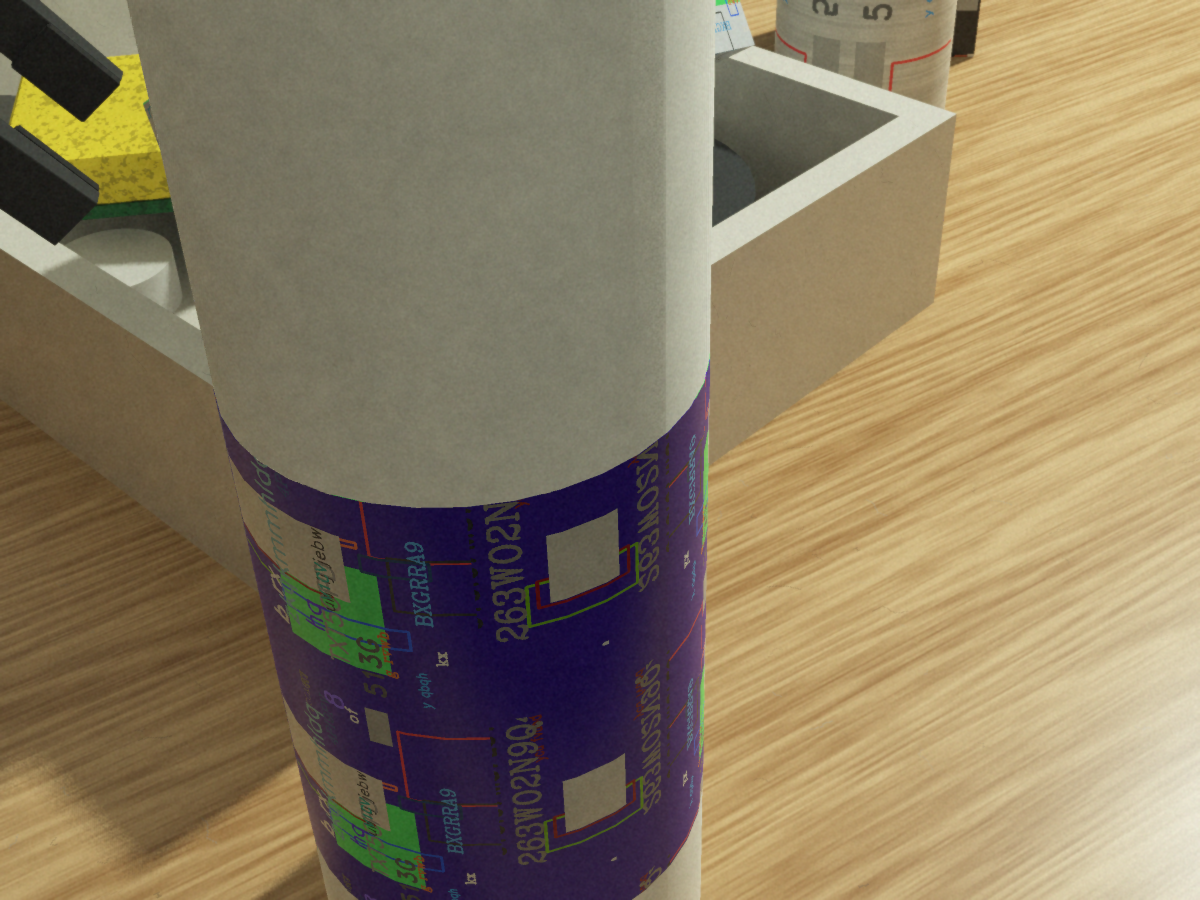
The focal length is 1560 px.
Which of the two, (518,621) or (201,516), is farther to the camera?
(201,516)

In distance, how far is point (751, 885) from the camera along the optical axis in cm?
37.1

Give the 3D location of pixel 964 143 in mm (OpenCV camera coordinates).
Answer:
(156, -131, 667)

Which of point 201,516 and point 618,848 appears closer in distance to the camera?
point 618,848

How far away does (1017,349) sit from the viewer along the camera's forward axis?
0.544 metres

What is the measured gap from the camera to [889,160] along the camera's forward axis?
19.80 inches

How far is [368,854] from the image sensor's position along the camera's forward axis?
0.308 meters

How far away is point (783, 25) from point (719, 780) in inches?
14.21

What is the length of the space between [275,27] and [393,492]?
76 mm

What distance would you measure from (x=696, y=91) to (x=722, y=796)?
0.216 meters

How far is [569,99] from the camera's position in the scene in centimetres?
20.8

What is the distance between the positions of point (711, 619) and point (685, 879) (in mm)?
112

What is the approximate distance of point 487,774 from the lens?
28.3 centimetres

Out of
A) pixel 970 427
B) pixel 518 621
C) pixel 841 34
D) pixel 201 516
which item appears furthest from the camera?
pixel 841 34

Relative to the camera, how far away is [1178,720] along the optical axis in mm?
408

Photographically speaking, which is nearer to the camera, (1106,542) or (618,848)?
(618,848)

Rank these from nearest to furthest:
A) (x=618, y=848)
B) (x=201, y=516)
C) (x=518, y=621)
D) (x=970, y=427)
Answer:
(x=518, y=621) < (x=618, y=848) < (x=201, y=516) < (x=970, y=427)

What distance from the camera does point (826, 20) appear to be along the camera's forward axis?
2.039 ft

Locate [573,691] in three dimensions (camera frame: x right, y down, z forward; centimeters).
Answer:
(-0.5, 4.3, 27.5)

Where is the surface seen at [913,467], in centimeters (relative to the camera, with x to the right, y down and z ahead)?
(10.0, 0.6, 49.4)

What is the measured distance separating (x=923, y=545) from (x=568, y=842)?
20.1 cm

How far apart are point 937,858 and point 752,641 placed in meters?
0.084

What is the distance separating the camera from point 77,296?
448 millimetres
